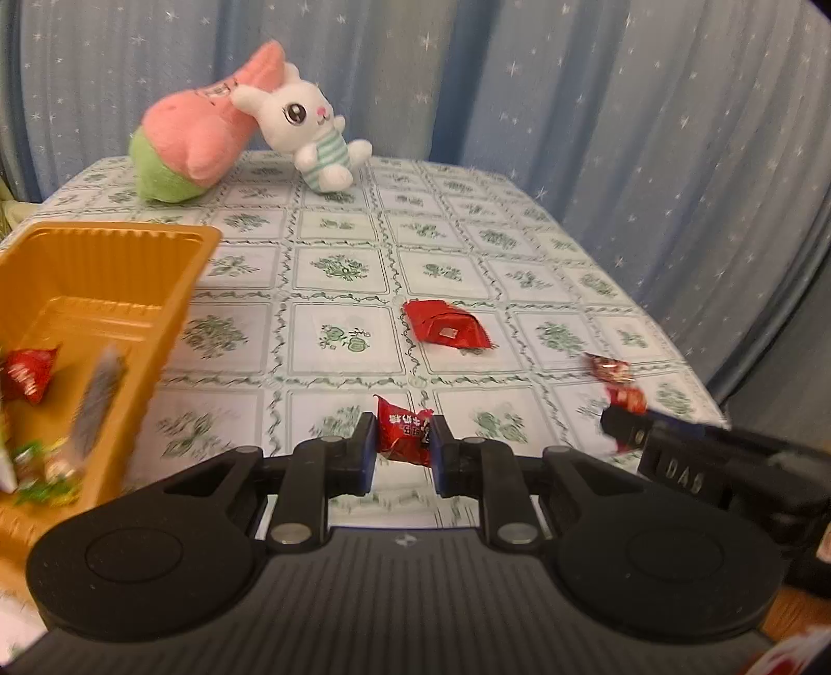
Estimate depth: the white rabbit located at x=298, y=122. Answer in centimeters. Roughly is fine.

39

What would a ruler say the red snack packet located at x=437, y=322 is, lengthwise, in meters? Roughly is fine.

0.06

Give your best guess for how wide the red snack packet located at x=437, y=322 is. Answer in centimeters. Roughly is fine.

3

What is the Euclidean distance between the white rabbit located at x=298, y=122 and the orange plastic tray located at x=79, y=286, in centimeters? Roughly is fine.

30

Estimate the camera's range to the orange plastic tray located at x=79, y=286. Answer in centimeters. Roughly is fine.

25

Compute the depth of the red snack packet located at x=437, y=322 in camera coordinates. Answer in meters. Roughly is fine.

0.30

